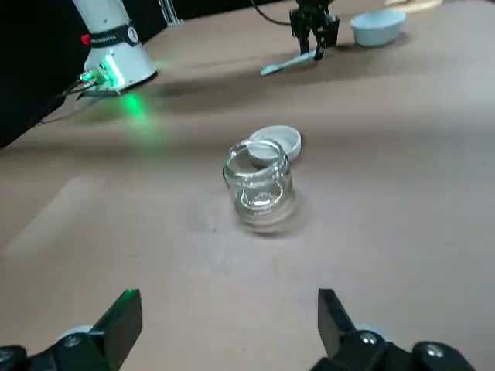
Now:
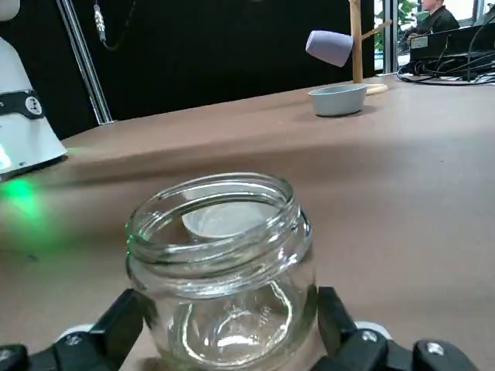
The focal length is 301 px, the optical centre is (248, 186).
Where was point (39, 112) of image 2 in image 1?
[136, 39]
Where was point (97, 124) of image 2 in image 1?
[165, 24]
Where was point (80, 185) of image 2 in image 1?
[177, 105]
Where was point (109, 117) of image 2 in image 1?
[175, 16]
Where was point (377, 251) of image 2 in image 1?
[336, 172]
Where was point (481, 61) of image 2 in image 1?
out of view
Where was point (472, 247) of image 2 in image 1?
[378, 175]
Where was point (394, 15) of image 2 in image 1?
out of view
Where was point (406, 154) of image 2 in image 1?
[394, 104]
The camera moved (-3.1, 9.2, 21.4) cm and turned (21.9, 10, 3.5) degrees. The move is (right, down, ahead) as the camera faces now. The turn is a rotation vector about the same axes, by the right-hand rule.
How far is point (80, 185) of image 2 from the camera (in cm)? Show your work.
Same point in image 1: (177, 105)
Lens distortion: small
Corrected for the turn = (177, 105) rotated by (-21.9, -10, -3.5) degrees = (119, 227)
Parallax in y = 227 − 185 = 42 px
Pixels from centre = 227 − 186 = 41 px
Depth = (focal length × move down − pixels from centre × move ahead) / parallax = (301 × 9.2 − 41 × 21.4) / 42 = (2769.2 − 877.4) / 42 = 1891.8 / 42 = 45.0 cm
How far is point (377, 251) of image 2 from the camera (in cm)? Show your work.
Same point in image 1: (336, 172)
Lens distortion: small
Corrected for the turn = (336, 172) rotated by (-21.9, -10, -3.5) degrees = (286, 286)
Parallax in x = 286 − 377 = -91 px
Pixels from centre = 286 − 248 = 38 px
Depth = (focal length × move right − pixels from centre × move ahead) / parallax = (301 × (-3.1) − 38 × 21.4) / (-91) = (-933.1 − 813.2) / (-91) = -1746.3 / (-91) = 19.2 cm
